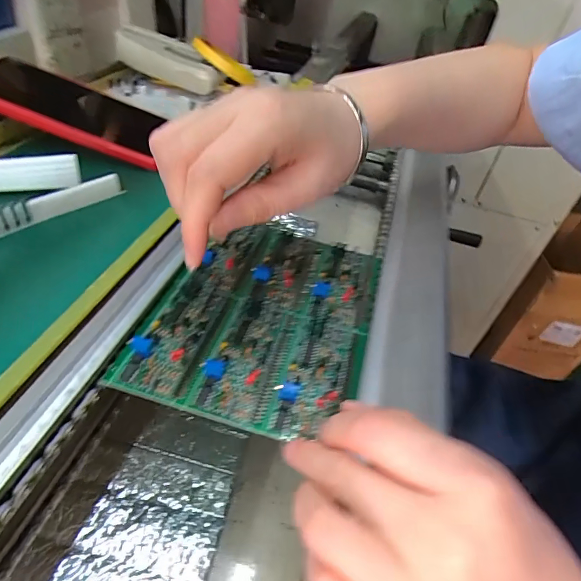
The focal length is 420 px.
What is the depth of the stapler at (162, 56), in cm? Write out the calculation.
Opposite edges: (115, 41), (222, 80)
True size: about 12.1 cm
Apparent size = sqrt((222 - 115)^2 + (80 - 41)^2) = 114 px
Distance from the camera = focal length * true size / apparent size = 420 * 12.1 / 114 = 44.6 cm
